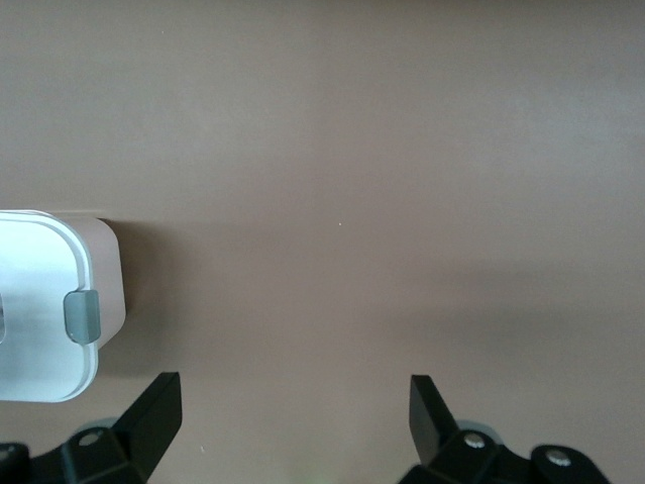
<question>What's the depth to the spot at (144, 58), in centimetres?</question>
<answer>57.1</answer>
<question>How far back is the spot at (308, 424) relative to the spot at (460, 453), as seen by the camera, in centimetres?</question>
<answer>55.5</answer>
<question>what depth is the spot at (529, 33) at
Report lengths in centimetres.</question>
<answer>55.1</answer>
